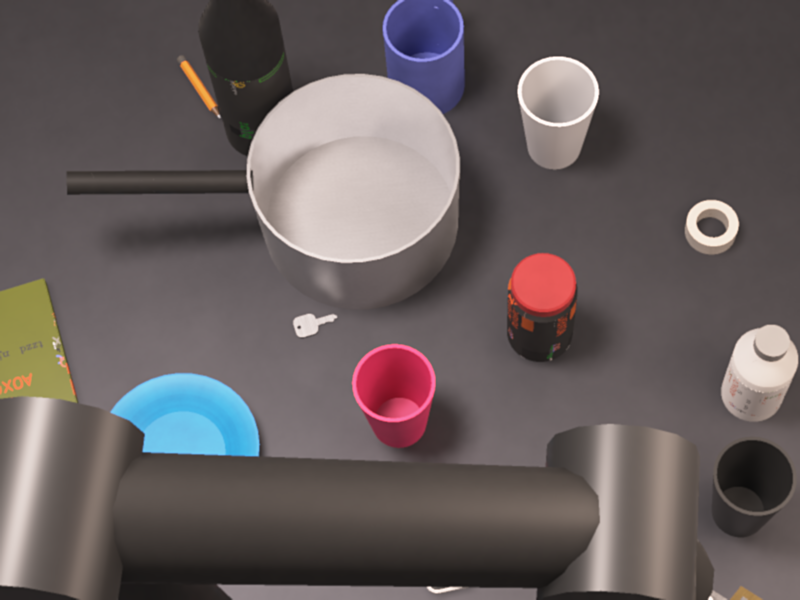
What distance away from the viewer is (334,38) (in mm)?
1825

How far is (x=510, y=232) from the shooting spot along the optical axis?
1725 mm

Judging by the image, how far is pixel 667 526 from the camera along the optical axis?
40.74 inches

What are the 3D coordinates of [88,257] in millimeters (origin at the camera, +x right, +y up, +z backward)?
(-310, 42, -1735)

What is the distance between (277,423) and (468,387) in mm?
185

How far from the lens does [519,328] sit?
1.608 meters

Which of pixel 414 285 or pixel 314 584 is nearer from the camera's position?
pixel 314 584

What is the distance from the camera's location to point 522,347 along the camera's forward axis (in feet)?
5.389

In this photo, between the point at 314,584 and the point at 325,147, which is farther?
the point at 325,147

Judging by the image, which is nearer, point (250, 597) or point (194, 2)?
point (250, 597)

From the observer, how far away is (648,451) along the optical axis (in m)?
1.048

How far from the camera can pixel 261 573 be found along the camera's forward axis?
3.195 ft

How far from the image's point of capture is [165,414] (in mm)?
1659

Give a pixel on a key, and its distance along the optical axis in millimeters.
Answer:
[310,324], 1691 millimeters

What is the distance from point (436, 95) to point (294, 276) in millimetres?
238

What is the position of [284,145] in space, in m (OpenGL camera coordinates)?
(-0.114, 0.153, -1.721)

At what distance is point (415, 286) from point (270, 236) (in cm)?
15.4

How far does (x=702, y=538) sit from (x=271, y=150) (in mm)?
552
